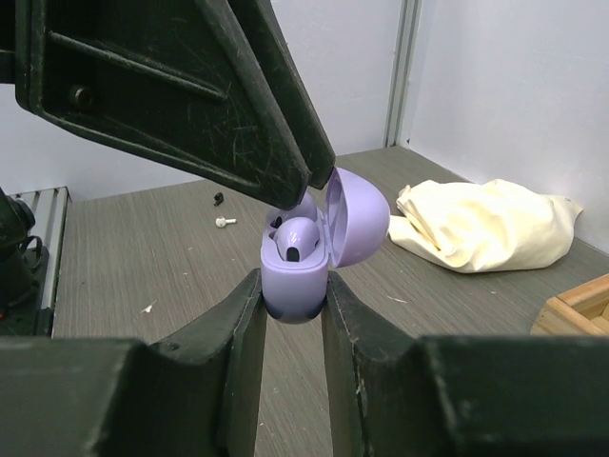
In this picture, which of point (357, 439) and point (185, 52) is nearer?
point (357, 439)

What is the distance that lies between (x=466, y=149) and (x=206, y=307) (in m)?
0.60

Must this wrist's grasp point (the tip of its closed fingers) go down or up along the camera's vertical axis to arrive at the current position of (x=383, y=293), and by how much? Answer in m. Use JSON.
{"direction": "down", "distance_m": 0.056}

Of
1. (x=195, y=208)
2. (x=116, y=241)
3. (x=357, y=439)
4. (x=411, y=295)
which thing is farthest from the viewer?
(x=195, y=208)

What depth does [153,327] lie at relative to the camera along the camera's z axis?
1.335 feet

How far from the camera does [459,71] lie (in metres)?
0.72

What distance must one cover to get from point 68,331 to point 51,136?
396 mm

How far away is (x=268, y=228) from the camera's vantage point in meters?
0.12

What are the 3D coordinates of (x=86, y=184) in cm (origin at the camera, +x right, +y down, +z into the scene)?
(-39.9, -9.1, 69.3)

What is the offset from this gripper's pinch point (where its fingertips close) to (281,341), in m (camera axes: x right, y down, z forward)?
(-0.017, 0.096, 0.242)

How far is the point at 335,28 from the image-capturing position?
0.73m

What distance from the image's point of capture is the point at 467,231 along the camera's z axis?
0.49m

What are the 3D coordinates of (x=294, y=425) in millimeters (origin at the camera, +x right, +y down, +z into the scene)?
(-4, 163, 316)

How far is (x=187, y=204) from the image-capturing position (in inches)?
25.04

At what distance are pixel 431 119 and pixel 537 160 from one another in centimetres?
25.6

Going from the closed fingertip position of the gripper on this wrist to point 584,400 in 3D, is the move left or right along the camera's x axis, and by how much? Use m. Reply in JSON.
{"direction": "right", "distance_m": 0.025}

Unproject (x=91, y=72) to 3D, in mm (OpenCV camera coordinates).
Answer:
(-61, -47, 109)

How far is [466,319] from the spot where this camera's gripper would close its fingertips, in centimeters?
34.1

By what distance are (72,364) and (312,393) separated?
1.113ft

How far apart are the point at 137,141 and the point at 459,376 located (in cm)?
10.9

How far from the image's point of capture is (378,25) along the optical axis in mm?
768

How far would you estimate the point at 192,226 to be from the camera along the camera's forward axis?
58.0 cm

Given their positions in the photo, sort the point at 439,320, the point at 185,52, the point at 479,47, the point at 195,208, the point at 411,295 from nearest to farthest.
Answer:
the point at 185,52 < the point at 439,320 < the point at 411,295 < the point at 195,208 < the point at 479,47

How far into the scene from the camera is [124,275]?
479 mm

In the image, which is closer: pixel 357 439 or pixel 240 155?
pixel 357 439

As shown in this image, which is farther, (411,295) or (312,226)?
(411,295)

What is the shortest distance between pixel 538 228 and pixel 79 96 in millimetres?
521
